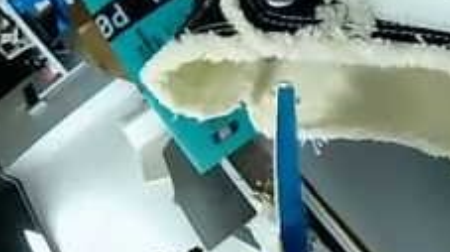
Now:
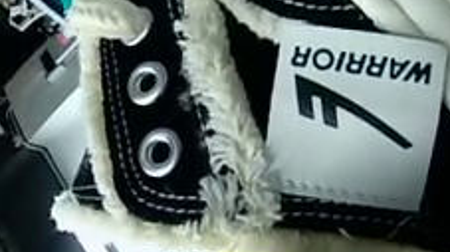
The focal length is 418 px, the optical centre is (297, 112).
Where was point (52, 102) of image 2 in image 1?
[32, 135]
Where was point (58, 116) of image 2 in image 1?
[38, 148]
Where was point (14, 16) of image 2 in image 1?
[4, 44]
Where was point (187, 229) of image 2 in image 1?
[308, 32]
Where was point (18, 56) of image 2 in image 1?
[2, 86]
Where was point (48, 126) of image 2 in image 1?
[26, 158]
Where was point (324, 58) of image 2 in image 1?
out of view
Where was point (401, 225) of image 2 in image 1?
out of view
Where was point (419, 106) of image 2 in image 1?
out of view
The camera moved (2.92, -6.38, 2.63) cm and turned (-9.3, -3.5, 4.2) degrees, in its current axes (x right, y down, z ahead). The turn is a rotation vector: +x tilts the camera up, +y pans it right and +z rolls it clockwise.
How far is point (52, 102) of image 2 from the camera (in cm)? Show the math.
Match in image 1: (32, 135)
Lens distortion: too large to triangulate
Depth ~ 351.2 cm
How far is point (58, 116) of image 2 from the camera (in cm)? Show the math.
Match in image 1: (38, 148)
Lens distortion: too large to triangulate
Depth ~ 354.4 cm
